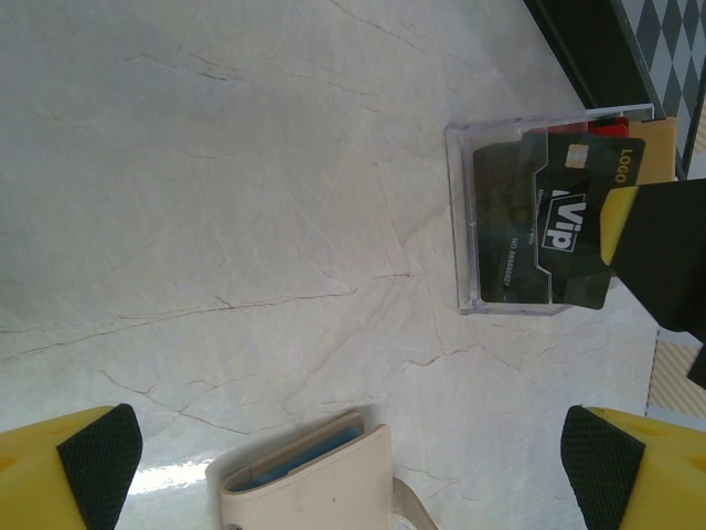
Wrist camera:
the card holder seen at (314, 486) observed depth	17.1 cm.
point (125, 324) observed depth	13.5 cm.
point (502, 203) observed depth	23.3 cm.
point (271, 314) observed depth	17.0 cm.
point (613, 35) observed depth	27.6 cm.
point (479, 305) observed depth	26.3 cm.
